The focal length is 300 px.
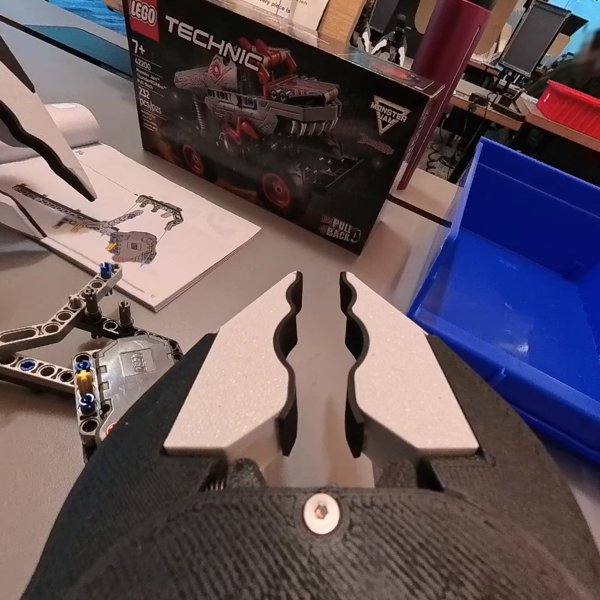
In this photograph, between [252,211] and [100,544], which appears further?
[252,211]

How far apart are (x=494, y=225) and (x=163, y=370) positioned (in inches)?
16.09

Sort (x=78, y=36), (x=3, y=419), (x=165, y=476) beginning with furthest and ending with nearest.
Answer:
(x=78, y=36), (x=3, y=419), (x=165, y=476)

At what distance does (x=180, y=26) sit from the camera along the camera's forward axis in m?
0.250

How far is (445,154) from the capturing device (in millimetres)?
2809

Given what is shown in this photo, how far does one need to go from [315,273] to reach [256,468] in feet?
0.714

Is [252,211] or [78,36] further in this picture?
[78,36]

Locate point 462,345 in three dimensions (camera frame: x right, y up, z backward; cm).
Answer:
(9.8, -2.8, -17.5)

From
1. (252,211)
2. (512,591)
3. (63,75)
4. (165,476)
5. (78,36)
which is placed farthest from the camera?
(78,36)

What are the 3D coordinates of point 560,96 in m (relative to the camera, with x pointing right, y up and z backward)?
(1.066, 0.827, -1.167)

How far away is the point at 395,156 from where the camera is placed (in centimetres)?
23.3

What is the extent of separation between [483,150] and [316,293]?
275mm

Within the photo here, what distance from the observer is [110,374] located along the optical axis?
0.139m

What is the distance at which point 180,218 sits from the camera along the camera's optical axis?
10.82 inches

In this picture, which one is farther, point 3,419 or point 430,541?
point 3,419

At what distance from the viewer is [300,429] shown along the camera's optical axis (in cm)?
17.2

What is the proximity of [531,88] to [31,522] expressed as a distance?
2.600 metres

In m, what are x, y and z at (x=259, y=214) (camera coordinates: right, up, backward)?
(-0.039, 0.085, -0.309)

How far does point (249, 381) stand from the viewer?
79 mm

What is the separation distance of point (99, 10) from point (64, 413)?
5.109 metres

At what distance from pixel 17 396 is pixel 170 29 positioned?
284 mm

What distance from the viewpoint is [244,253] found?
264 mm

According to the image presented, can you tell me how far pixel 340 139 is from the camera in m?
0.244
